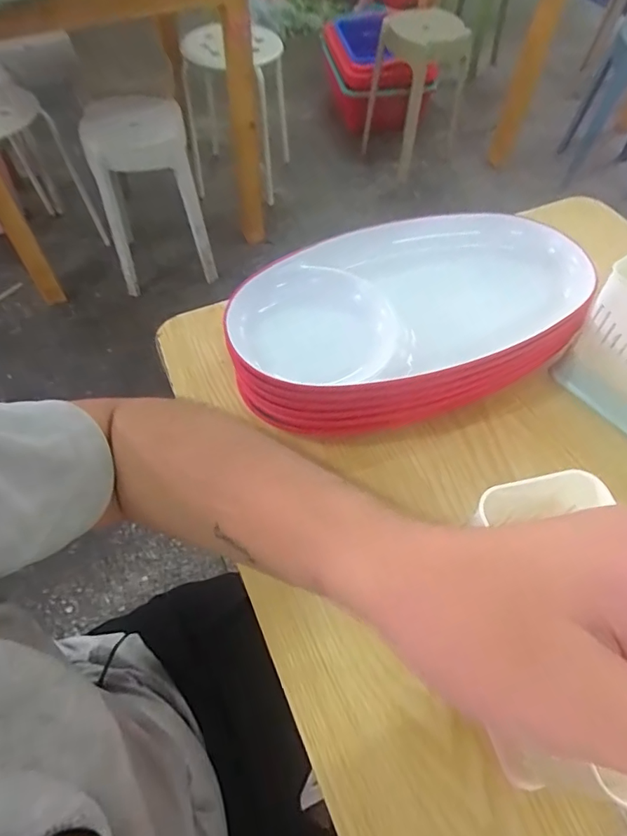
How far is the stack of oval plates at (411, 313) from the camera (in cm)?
44.8
